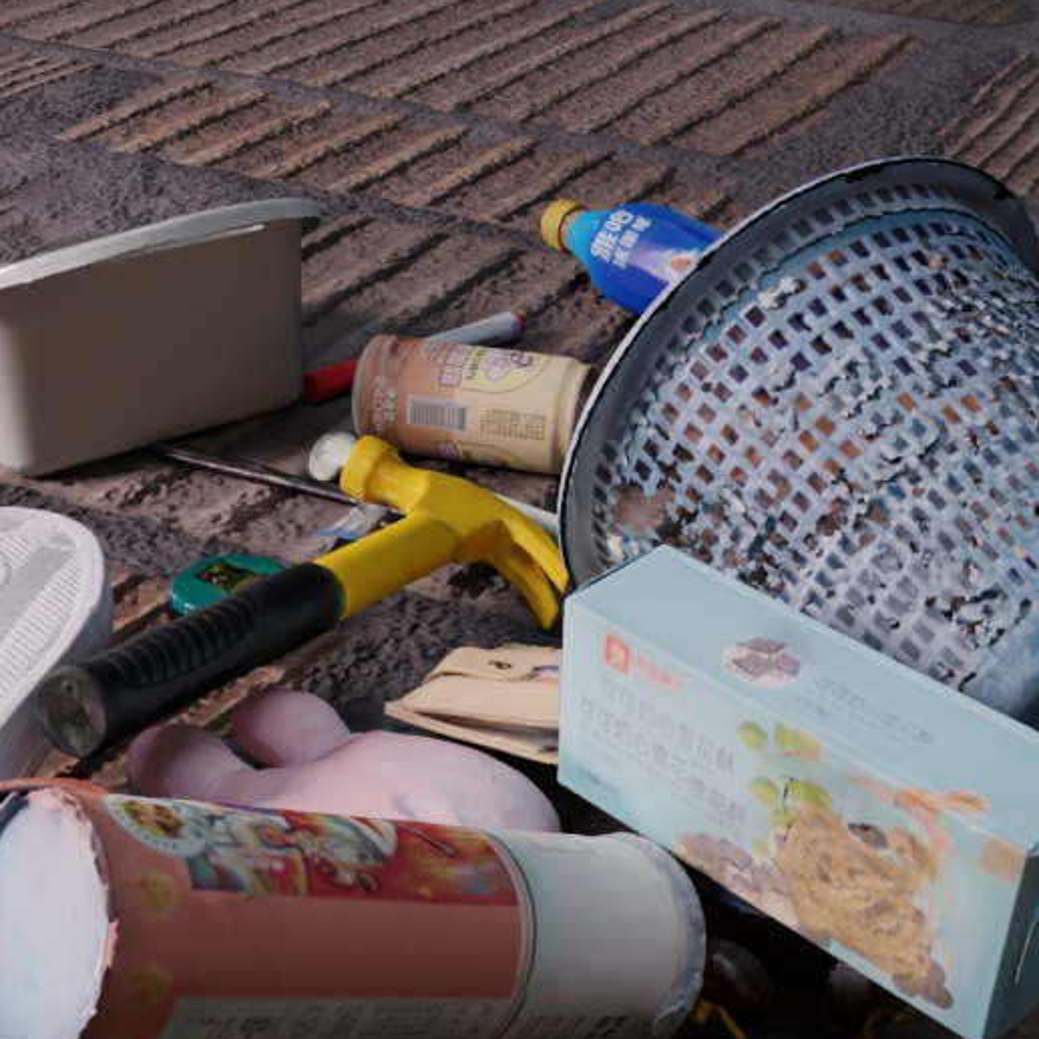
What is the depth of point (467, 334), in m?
1.020
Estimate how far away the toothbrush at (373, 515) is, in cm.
88.1
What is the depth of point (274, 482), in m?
0.896
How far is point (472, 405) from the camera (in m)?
0.896
